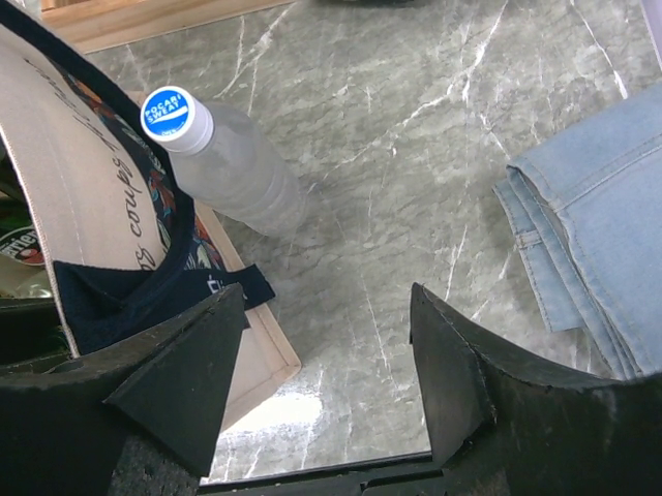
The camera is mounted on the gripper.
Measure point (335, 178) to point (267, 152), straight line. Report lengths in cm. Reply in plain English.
A string stretched from point (335, 178) to point (267, 152) would measure 14.2 centimeters.
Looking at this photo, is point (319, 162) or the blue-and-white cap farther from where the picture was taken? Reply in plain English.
Of point (319, 162) and the blue-and-white cap, the one farther from the camera is point (319, 162).
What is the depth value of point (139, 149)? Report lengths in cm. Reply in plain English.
The range from the camera to point (139, 149) is 26.0 centimeters.
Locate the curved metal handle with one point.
There isn't a curved metal handle in this view.
